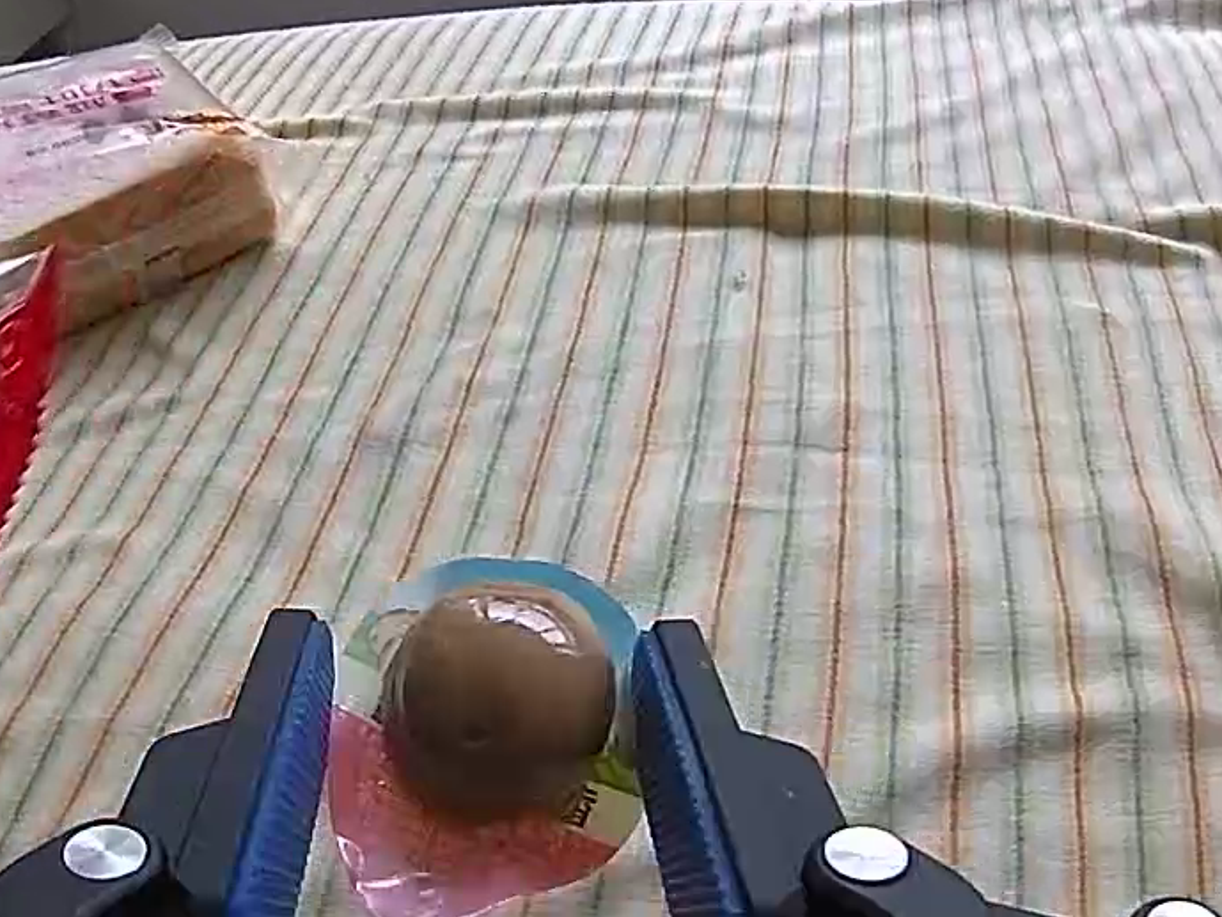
gripper aperture needed for the small round brown sweet at 497,685?
Close to 2.5 centimetres.
Say the depth of the small round brown sweet at 497,685.
11.2 centimetres.
